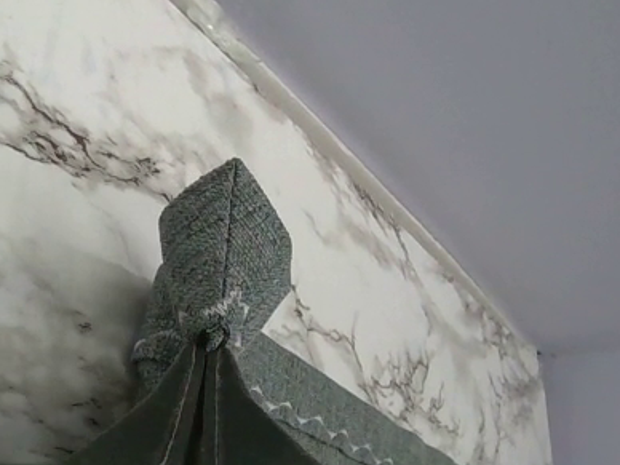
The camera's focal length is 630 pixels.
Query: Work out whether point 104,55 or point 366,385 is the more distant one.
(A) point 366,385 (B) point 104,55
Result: (A) point 366,385
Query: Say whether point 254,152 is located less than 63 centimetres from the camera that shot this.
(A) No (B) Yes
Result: (B) Yes
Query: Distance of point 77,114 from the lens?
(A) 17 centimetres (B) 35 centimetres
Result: (A) 17 centimetres
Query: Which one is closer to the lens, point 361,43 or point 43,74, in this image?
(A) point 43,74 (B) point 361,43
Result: (A) point 43,74
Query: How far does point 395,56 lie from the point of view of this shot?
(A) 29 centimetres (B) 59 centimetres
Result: (A) 29 centimetres
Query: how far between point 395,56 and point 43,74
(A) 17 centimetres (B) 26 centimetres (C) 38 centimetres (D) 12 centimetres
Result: (A) 17 centimetres
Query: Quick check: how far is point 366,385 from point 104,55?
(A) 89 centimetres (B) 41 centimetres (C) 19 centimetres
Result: (C) 19 centimetres
